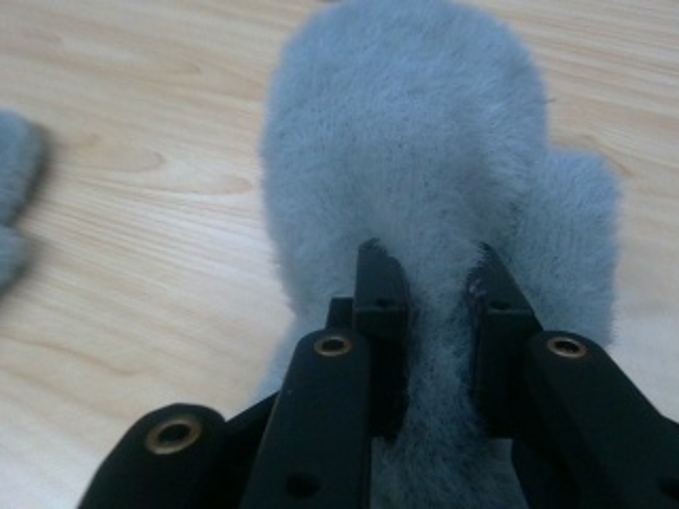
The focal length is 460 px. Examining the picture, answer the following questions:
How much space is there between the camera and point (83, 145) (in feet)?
0.822

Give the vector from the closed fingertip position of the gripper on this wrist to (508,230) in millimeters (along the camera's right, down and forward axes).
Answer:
(24, -13, 1)

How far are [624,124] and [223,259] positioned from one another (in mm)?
202

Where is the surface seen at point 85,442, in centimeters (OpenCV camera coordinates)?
(-9.3, 6.9, 17.7)

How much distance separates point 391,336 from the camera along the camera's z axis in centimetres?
7.7

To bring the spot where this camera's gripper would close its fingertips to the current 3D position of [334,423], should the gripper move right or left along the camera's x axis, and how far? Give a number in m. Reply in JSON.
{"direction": "left", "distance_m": 0.019}

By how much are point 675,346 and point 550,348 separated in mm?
136

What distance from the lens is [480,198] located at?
0.109 metres

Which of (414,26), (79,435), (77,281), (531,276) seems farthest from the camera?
(77,281)

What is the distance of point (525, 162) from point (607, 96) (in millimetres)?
150

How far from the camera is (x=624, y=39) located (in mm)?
243

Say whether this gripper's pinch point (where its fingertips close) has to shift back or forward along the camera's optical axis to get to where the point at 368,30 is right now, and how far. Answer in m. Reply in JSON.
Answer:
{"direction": "forward", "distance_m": 0.030}

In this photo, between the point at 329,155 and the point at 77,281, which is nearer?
the point at 329,155

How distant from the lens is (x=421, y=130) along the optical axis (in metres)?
0.118

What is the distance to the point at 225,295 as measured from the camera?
0.199 metres

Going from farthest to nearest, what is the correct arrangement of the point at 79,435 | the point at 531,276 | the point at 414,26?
the point at 79,435, the point at 414,26, the point at 531,276

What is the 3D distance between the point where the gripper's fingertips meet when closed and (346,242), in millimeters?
19

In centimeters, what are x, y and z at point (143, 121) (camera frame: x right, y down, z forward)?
(-10.4, -7.1, 25.4)

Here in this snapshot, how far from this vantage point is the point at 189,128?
0.248 m

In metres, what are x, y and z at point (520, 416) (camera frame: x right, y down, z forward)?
(0.028, 0.025, 0.070)

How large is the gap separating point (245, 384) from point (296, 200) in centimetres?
9.0

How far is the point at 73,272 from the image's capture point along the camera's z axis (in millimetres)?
213

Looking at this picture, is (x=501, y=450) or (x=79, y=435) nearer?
(x=501, y=450)

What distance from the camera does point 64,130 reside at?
0.258 meters

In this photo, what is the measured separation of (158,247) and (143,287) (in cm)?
2.0

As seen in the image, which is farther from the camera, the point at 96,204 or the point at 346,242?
the point at 96,204

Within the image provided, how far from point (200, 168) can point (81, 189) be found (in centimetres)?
5.9
